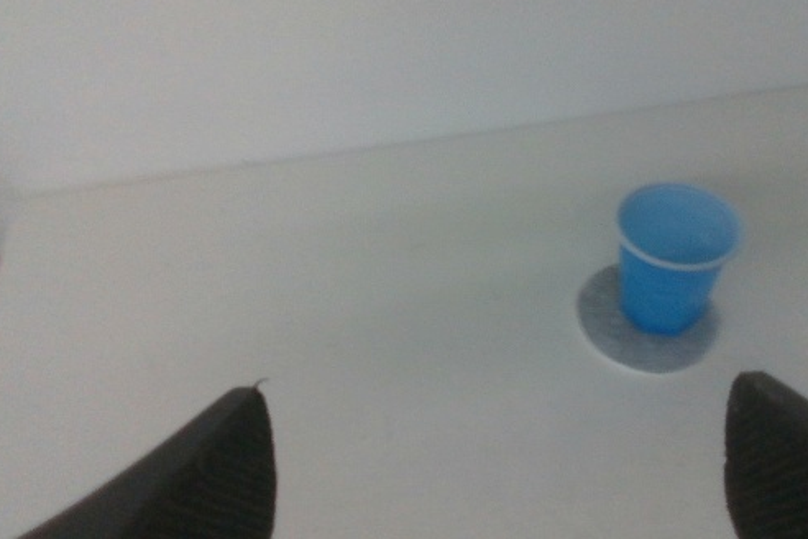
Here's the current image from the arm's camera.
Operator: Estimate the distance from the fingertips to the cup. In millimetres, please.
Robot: around 338 mm
